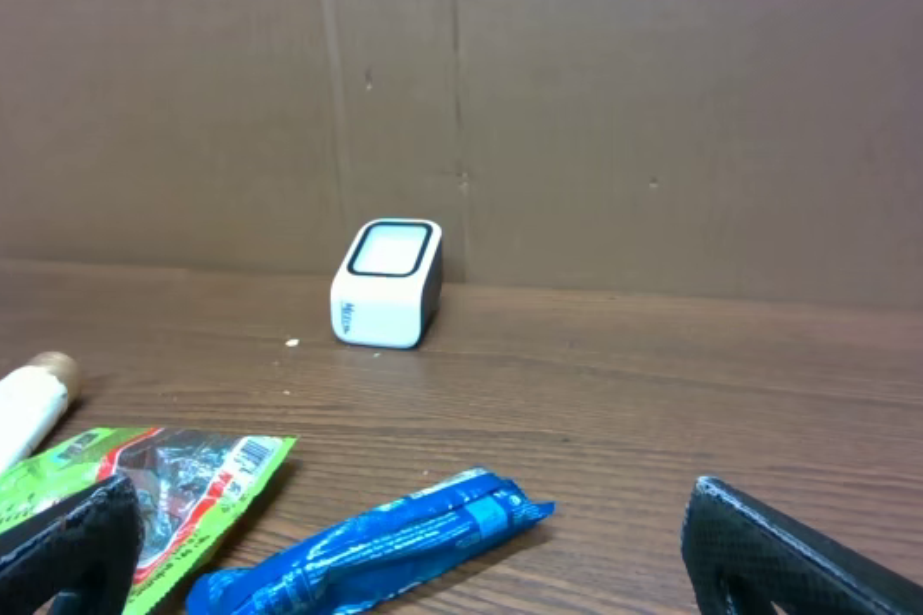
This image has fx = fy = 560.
**Question:** For the next grasp on the scanner, shift left or shift right? Answer in JSON.
**Answer:** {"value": "left"}

**Question:** Distance from the jaw tips to the scanner along the approach axis, in millimetres? Answer in JSON.
**Answer:** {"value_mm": 409}

**Question:** Given the gripper's current pointing direction, how far ahead of the fingertips is the blue wrapper, in millimetres? Answer in JSON.
**Answer:** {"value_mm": 127}

